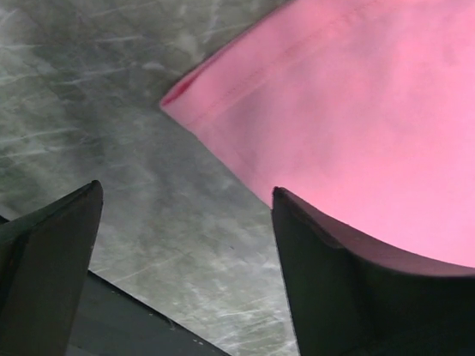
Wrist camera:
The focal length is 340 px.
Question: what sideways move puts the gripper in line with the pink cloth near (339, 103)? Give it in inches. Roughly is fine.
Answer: right 3 in

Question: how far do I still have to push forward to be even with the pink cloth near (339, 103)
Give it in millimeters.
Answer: 38 mm

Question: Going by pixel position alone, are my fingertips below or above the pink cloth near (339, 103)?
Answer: below

